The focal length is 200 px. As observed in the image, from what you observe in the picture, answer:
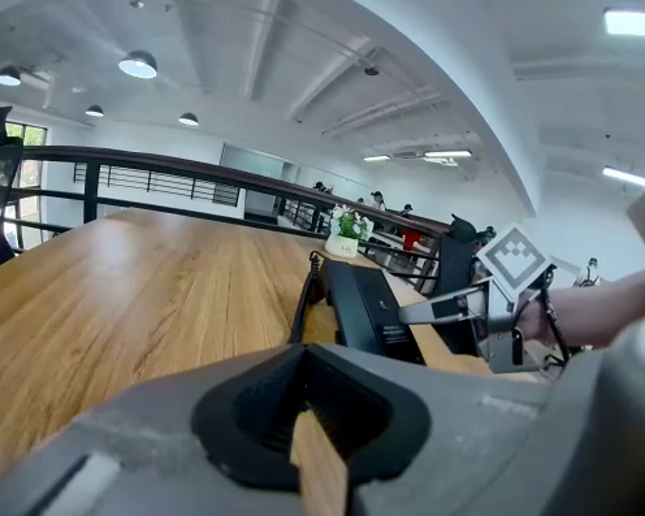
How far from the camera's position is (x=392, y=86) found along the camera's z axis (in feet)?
9.383

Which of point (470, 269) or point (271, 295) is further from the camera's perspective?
point (470, 269)

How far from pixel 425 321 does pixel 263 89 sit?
615.4 centimetres

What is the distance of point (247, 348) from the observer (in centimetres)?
22.4

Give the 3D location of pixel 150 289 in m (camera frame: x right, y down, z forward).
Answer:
(-0.267, 0.055, 0.239)

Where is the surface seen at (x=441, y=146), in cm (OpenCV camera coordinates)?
(302.0, -268.1, 411.9)

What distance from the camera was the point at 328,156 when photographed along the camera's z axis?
602.1cm

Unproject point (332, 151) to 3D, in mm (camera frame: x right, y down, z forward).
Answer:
(390, -3525, 5983)

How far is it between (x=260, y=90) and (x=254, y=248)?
5.881 meters

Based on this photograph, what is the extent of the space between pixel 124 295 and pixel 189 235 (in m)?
0.331

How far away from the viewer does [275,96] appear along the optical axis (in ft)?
14.236

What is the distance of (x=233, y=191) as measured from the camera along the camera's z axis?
18.797 ft

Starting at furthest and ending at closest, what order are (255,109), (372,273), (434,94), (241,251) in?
(255,109), (434,94), (241,251), (372,273)

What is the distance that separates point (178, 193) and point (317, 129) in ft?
16.580

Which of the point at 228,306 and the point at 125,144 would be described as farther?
the point at 125,144

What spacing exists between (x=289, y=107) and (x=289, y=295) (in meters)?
6.423

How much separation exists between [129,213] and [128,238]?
0.267m

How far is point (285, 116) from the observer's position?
17.103 feet

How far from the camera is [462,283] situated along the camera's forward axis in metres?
1.324

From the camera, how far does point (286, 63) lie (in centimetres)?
289.9

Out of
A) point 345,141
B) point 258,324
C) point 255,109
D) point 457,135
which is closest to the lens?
point 258,324

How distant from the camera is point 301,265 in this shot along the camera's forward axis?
0.555 metres

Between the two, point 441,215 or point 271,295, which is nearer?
point 271,295
